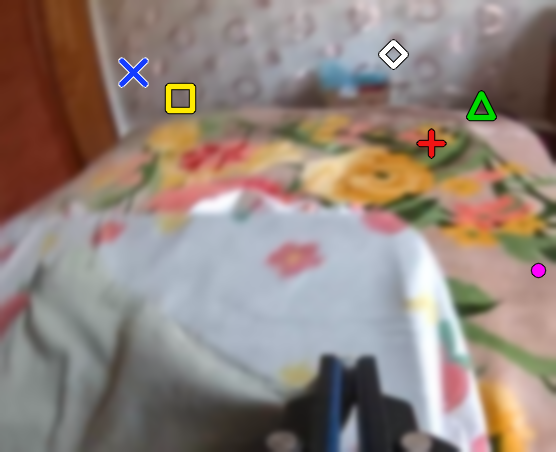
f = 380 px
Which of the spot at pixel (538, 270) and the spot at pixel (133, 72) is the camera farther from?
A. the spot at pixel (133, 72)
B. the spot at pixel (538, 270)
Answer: A. the spot at pixel (133, 72)
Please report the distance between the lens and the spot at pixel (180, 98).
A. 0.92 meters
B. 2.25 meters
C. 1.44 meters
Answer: B. 2.25 meters
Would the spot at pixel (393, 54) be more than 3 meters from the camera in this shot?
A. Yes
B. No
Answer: B. No
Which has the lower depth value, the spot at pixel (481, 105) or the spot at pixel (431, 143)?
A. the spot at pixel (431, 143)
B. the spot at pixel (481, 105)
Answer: A. the spot at pixel (431, 143)
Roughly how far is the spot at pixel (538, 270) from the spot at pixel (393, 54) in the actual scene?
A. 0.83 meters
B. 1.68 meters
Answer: B. 1.68 meters
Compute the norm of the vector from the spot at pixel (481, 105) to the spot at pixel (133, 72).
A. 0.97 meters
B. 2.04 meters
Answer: B. 2.04 meters
